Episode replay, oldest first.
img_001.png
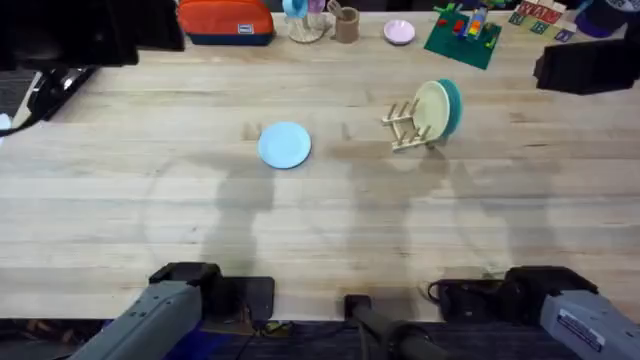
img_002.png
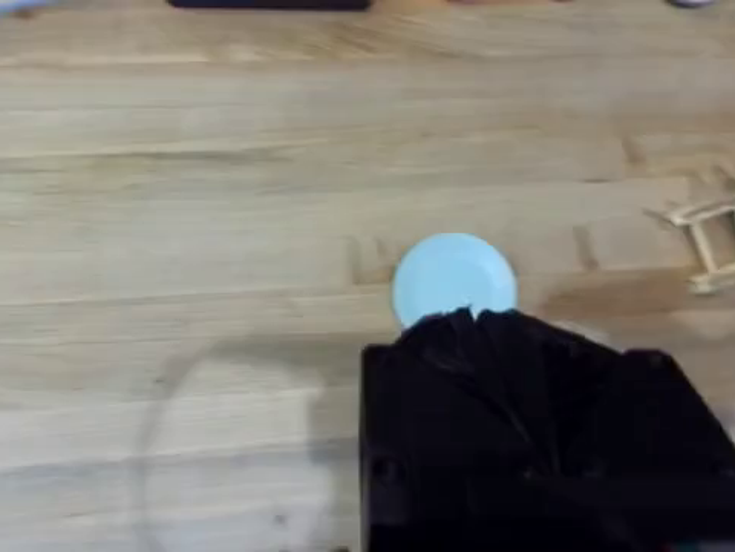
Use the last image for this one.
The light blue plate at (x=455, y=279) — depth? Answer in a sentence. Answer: I'd say 527 mm.
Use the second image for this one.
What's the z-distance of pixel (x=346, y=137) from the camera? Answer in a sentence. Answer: The camera is 546 mm from pixel (x=346, y=137).
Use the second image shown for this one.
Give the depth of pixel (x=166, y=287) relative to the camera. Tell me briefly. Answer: Depth: 500 mm.
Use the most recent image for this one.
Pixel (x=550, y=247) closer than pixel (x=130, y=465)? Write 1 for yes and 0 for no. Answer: 0
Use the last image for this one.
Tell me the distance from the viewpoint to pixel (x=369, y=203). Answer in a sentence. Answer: I'd estimate 536 mm.
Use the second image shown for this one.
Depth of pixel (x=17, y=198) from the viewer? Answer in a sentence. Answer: That's 501 mm.
